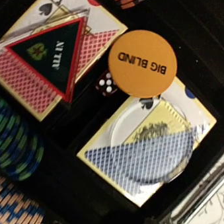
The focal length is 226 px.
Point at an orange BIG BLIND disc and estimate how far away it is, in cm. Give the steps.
Location: (143, 63)
Endpoints: (127, 32), (158, 94)
Apparent span = √((158 − 127)² + (94 − 32)²) = 69 px
Physical span ≈ 4.8 cm
Depth = focal length × physical span / apparent span = 226 × 4.8 / 69 = 15.7 cm
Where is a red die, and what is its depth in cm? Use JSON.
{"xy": [105, 83], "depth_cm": 15.8}
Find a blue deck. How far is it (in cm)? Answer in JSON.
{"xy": [147, 159], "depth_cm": 15.9}
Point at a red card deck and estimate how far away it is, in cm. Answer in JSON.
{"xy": [34, 82], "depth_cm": 15.0}
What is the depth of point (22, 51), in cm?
14.4
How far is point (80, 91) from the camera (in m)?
0.161
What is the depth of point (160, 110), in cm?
15.6
